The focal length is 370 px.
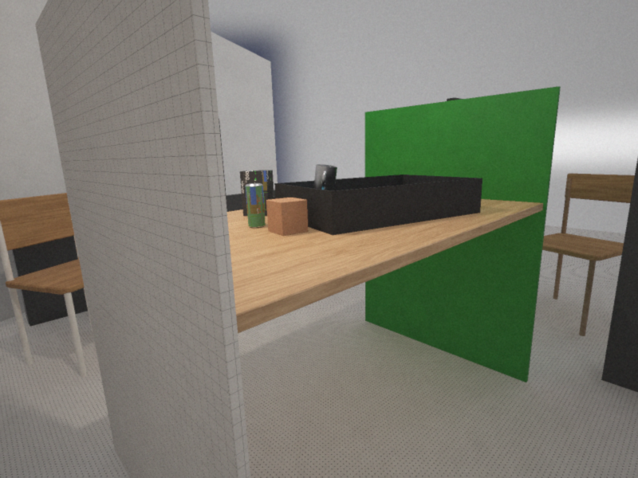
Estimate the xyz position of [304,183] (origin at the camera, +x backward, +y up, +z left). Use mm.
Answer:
(-1361, 207, 55)

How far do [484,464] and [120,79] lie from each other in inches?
57.86

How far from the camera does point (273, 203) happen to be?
1.022 meters

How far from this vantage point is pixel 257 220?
1.118 m

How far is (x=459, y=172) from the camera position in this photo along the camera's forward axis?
167.0 centimetres

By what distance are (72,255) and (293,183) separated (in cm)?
193.0

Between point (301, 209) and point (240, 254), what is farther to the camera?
point (301, 209)

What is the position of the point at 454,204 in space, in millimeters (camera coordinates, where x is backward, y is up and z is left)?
(-1204, 114, -448)

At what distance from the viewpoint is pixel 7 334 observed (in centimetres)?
223.4

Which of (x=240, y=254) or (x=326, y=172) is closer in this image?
(x=240, y=254)

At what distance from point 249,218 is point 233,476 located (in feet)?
2.335

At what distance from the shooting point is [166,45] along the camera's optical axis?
465mm

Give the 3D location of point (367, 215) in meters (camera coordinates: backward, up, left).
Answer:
(-1.039, 0.067, -0.137)

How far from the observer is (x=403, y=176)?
157.7cm

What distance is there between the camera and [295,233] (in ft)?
3.364

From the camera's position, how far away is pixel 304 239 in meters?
0.958

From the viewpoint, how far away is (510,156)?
1.506 metres

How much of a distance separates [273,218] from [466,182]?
2.148 ft

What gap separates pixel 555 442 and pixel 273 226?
4.103 ft

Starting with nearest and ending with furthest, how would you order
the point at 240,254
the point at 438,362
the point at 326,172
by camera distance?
the point at 240,254 → the point at 326,172 → the point at 438,362

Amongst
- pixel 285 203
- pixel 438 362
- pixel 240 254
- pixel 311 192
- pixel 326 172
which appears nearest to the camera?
pixel 240 254

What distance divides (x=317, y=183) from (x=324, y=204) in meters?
0.258

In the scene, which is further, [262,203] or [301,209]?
[262,203]
